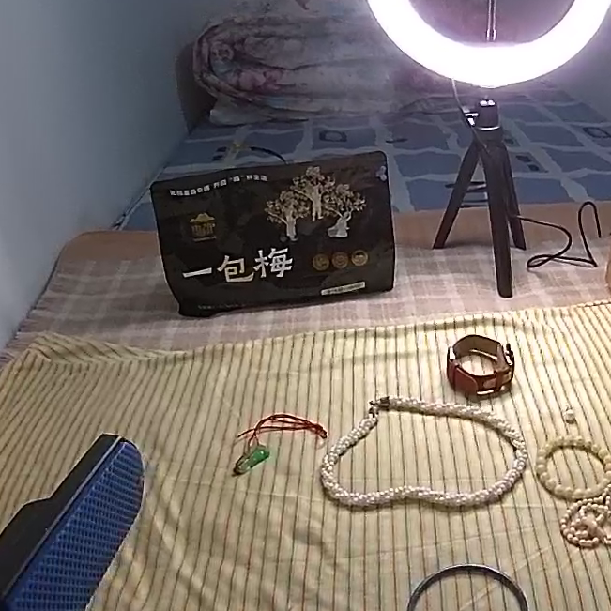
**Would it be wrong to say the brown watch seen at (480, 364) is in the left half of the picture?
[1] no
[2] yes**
2

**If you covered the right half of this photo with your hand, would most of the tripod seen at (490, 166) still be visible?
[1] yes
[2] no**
2

